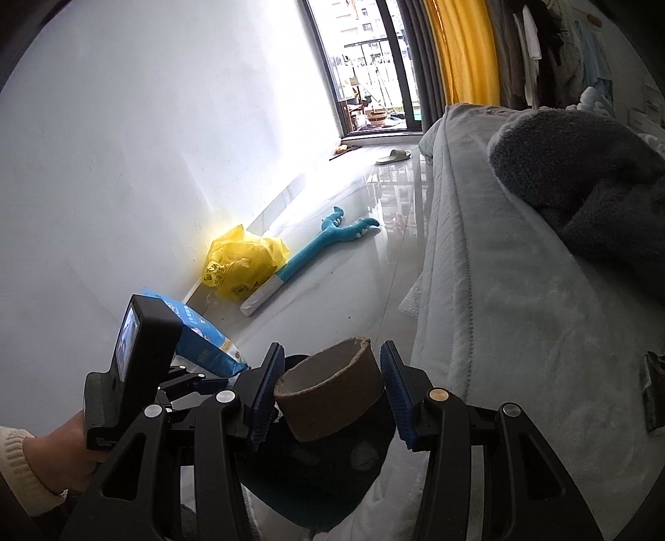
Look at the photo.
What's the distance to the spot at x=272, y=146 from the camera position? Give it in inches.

approximately 49.2 inches

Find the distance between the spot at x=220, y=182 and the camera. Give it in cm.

approximately 97.3 centimetres

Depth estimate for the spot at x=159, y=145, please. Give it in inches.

approximately 26.2 inches

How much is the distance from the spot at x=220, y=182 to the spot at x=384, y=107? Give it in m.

approximately 2.451 metres

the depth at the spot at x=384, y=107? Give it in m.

approximately 2.461 metres

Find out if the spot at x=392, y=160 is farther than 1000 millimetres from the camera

yes

